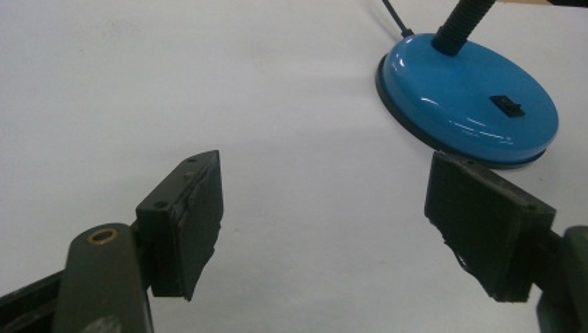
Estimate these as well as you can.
Question: Where along the depth axis is the spot at pixel column 404, row 171, counting from the camera? Round it.
Answer: approximately 19 cm

Question: Please determine whether the spot at pixel column 531, row 274 is closer to the camera than the spot at pixel column 96, row 28.
Answer: yes

Question: Is it the spot at pixel column 493, row 235 or the black gooseneck located at column 462, row 22 that's farther from the camera?
Answer: the black gooseneck located at column 462, row 22

